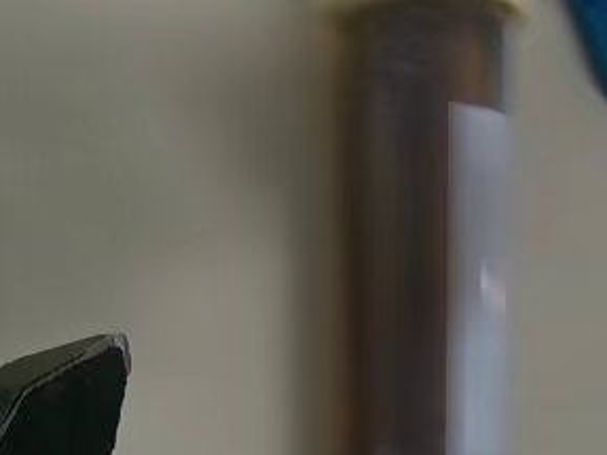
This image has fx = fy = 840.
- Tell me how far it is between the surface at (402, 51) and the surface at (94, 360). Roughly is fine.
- Around 8 centimetres, point to point.
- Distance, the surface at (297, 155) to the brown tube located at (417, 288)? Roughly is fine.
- Straight line: 4 centimetres.
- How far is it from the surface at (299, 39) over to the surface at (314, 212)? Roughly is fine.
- Somewhere around 3 centimetres.
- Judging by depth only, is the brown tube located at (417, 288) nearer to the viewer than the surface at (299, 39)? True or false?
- True.
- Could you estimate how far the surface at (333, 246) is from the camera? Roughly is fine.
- 16 centimetres.
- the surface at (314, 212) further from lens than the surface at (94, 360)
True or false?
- True.
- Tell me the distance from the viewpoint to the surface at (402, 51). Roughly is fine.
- Roughly 14 centimetres.
